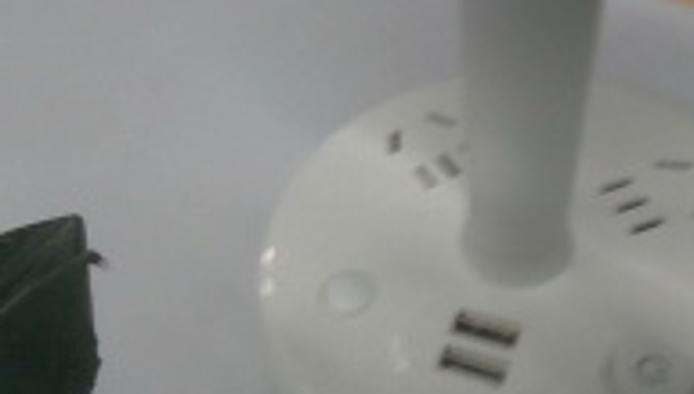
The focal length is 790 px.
lens-to-spot at 637,276 distance - 164 millimeters
the spot at 518,305 depth (from camera) - 163 millimeters
distance camera to the spot at 522,37 - 123 millimeters
sensor-to-spot at 19,215 distance - 240 millimeters
the spot at 1,74 depth - 287 millimeters
the spot at 525,215 camera depth - 153 millimeters
